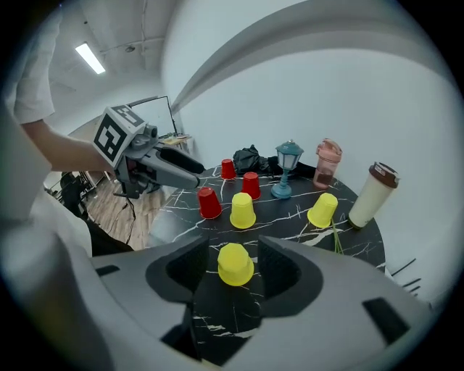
**Estimate the red cup @ (210, 206)'s real width, not how big it looks in the image.**
5.2 cm

**The red cup @ (210, 206) length?**
Estimated 9.5 cm.

**closer to camera: the pink bottle or the yellow cup @ (235, 267)?**
Going with the yellow cup.

